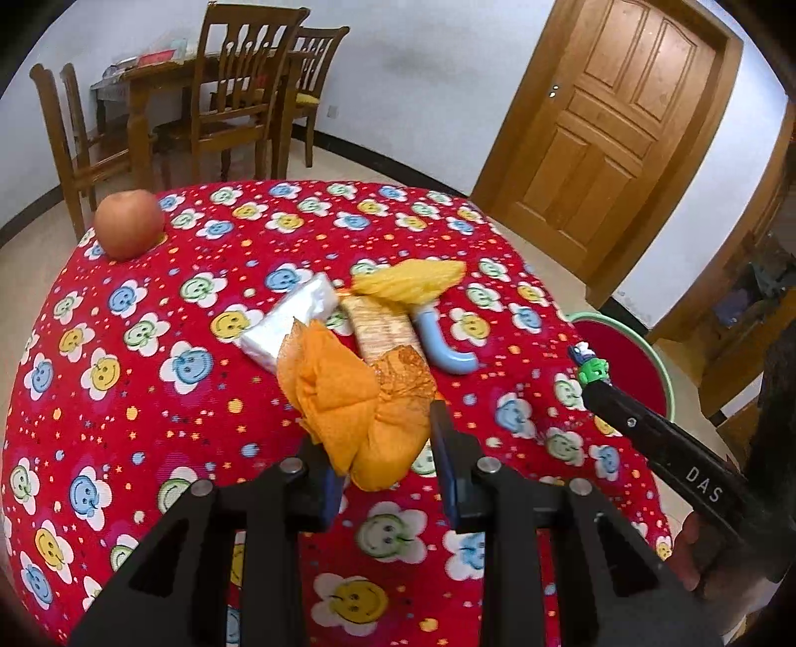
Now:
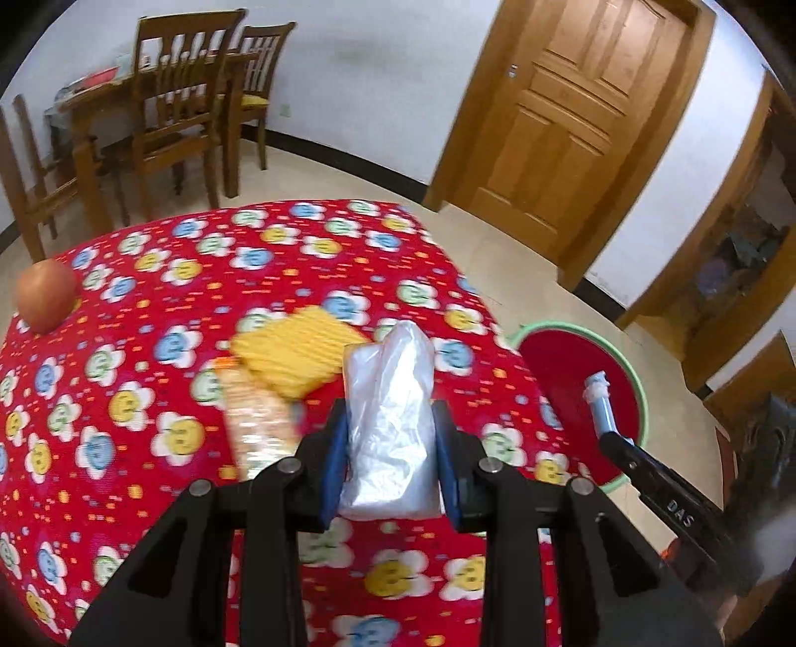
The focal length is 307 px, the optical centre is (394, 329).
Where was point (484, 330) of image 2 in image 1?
[547, 303]
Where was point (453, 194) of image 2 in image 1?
[491, 207]
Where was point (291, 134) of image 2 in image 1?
[336, 136]
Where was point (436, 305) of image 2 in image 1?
[508, 279]
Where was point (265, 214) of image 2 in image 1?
[355, 190]
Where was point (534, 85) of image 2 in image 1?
[573, 106]
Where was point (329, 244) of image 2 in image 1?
[416, 221]
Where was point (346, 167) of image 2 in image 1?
[389, 173]
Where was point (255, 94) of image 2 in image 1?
[306, 92]
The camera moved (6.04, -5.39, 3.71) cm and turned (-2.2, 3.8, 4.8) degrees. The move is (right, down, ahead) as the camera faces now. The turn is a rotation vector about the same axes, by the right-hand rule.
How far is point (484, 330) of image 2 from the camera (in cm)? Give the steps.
Same point in image 1: (547, 303)
Lens distortion: too large to triangulate
Depth by eye ≈ 28.1 cm
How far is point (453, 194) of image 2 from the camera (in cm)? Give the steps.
Same point in image 1: (491, 207)
Lens distortion: too large to triangulate
Depth by eye ≈ 168.4 cm
